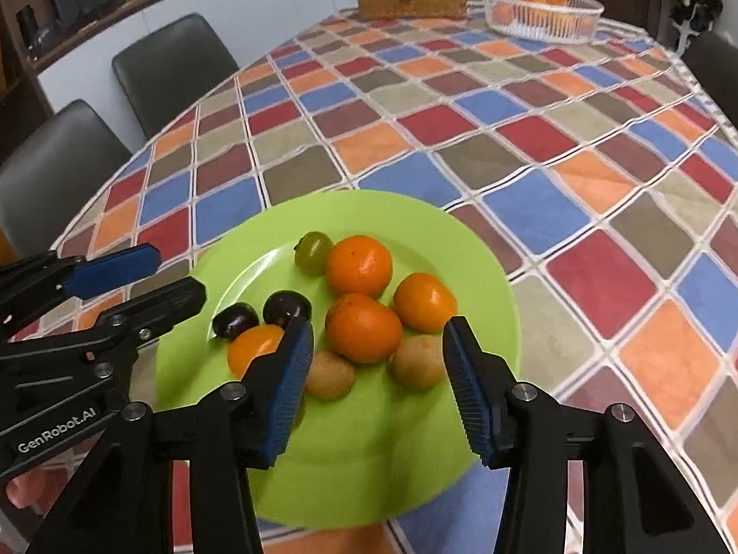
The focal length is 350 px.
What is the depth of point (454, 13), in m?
0.660
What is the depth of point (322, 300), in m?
0.216
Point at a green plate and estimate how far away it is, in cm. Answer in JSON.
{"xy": [365, 458], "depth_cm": 14.2}
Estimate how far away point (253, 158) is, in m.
0.358
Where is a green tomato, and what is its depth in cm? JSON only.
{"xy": [311, 253], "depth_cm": 22.2}
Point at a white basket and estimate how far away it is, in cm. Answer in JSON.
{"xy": [569, 23], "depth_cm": 49.1}
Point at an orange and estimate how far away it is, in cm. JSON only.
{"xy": [361, 327], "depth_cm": 16.3}
